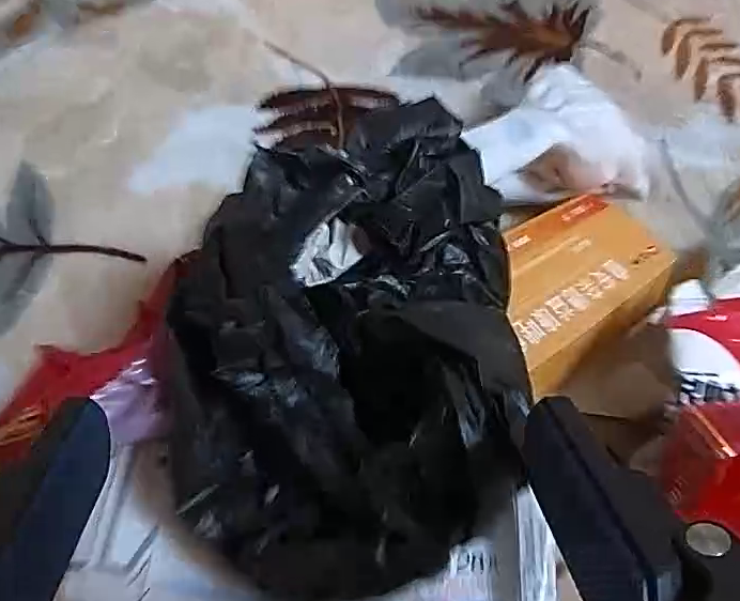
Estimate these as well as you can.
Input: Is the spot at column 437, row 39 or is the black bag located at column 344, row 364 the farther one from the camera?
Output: That would be the spot at column 437, row 39.
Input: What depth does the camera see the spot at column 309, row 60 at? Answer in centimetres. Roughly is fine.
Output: Around 29 centimetres.
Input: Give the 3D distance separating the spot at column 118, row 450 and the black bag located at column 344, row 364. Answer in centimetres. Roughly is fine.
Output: About 7 centimetres apart.
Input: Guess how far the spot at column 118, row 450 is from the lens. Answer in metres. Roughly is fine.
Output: 0.16 metres from the camera.
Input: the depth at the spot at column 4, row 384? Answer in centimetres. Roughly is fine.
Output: I'd estimate 17 centimetres.
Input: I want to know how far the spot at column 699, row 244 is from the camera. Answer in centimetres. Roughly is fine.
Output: The depth is 27 centimetres.
